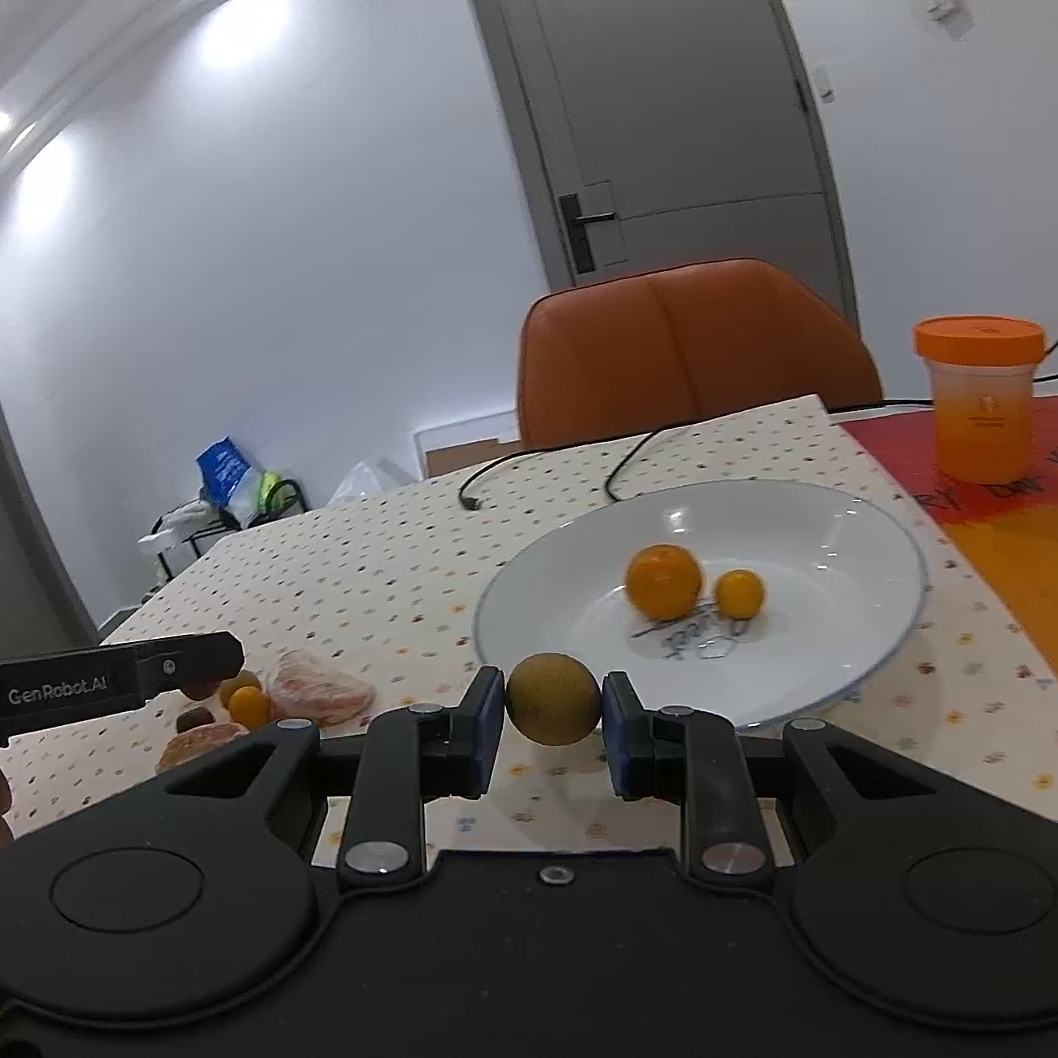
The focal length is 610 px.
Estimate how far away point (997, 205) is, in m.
0.724
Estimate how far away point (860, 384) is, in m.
0.694
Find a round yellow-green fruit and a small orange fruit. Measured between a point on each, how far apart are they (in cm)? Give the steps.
Round yellow-green fruit: at (553, 692), depth ≈ 13.2 cm
Small orange fruit: at (740, 592), depth ≈ 27.8 cm
Difference across the image ≈ 8.8 cm
Depth difference = 27.8 − 13.2 = 14.6 cm
Straight-line distance = √(difference across the image² + depth difference²) = √(8.8² + 14.6²) = 17.0 cm
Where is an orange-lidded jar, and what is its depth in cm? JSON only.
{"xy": [980, 400], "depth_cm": 32.5}
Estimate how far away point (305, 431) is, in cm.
191.5
